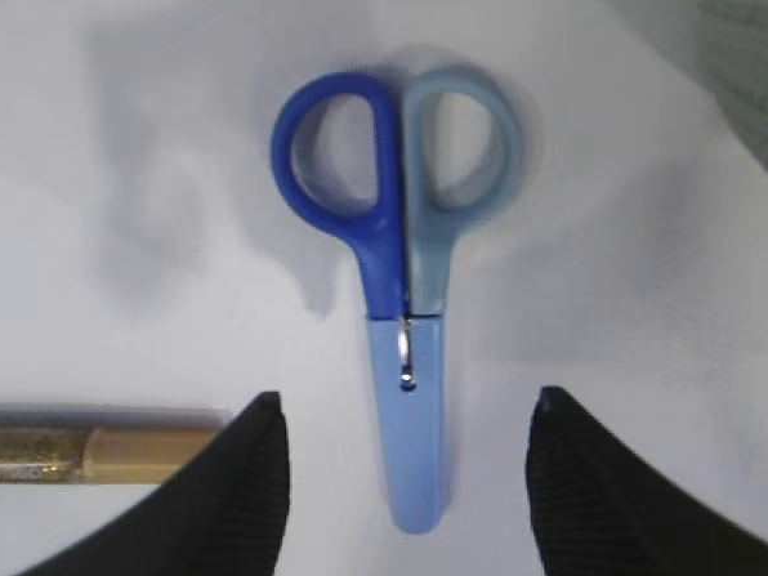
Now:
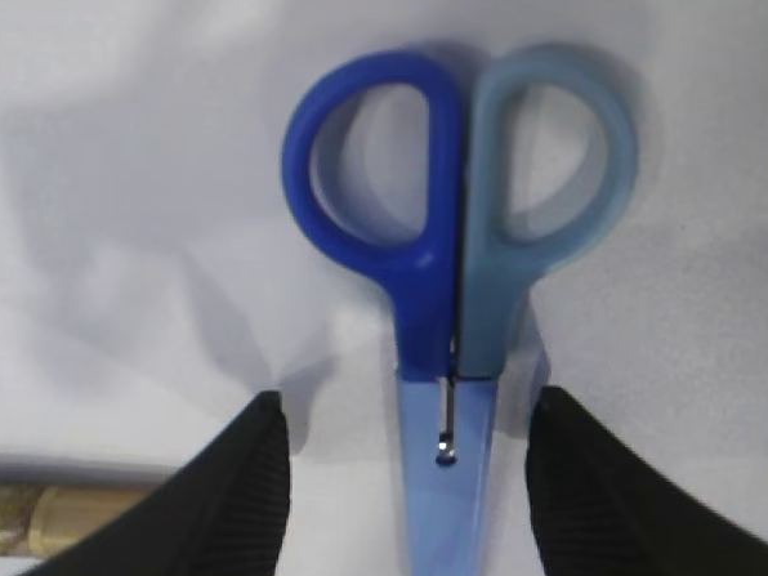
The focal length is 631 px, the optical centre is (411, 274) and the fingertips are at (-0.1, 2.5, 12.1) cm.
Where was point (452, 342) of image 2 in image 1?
[405, 287]
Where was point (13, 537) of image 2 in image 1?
[70, 465]
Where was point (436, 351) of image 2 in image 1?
[393, 295]
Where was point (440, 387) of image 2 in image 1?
[399, 326]
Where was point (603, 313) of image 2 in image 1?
[517, 264]
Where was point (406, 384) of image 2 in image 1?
[373, 323]
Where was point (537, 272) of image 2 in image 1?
[463, 230]
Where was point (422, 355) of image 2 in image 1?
[383, 298]
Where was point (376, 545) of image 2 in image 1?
[359, 472]
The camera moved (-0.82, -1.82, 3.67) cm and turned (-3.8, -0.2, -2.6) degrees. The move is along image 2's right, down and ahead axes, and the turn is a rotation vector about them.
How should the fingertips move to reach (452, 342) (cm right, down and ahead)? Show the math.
Same point in image 1: (405, 287)
Lens distortion: small
Corrected for the turn = (405, 287) rotated by (3.8, 0.2, 2.6) degrees = (408, 245)
Disparity in y = 245 - 342 = -97 px
Pixels from centre = 245 - 274 = -29 px
Depth = (focal length * move down - pixels from centre * move ahead) / disparity = (631 * (-1.82) - (-29) * 3.67) / (-97) = (-1148.42 - (-106.43)) / (-97) = -1041.99 / (-97) = 10.7 cm
Right of the camera = (x - centre x) * depth / focal length = (452 - 411) * 10.7 / 631 = 0.7 cm
Down from the camera = (y - centre y) * depth / focal length = (342 - 274) * 10.7 / 631 = 1.2 cm
From the fingertips = (right, down, depth) - fingertips = (0.7, 1.2, 10.7) - (-0.1, 2.5, 12.1) = (0.8, -1.3, -1.4) cm
Between the fingers? no
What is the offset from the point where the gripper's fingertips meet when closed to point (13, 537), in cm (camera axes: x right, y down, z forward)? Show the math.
Same point in image 1: (70, 465)
Lens distortion: small
Corrected for the turn = (70, 465) rotated by (3.8, 0.2, 2.6) degrees = (71, 405)
Disparity in y = 405 - 537 = -132 px
Pixels from centre = 405 - 274 = 131 px
Depth = (focal length * move down - pixels from centre * move ahead) / disparity = (631 * (-1.82) - 131 * 3.67) / (-132) = (-1148.42 - 480.77) / (-132) = -1629.19 / (-132) = 12.3 cm
Right of the camera = (x - centre x) * depth / focal length = (13 - 411) * 12.3 / 631 = -7.8 cm
Down from the camera = (y - centre y) * depth / focal length = (537 - 274) * 12.3 / 631 = 5.1 cm
From the fingertips = (right, down, depth) - fingertips = (-7.8, 5.1, 12.3) - (-0.1, 2.5, 12.1) = (-7.7, 2.6, 0.2) cm
Between the fingers? no
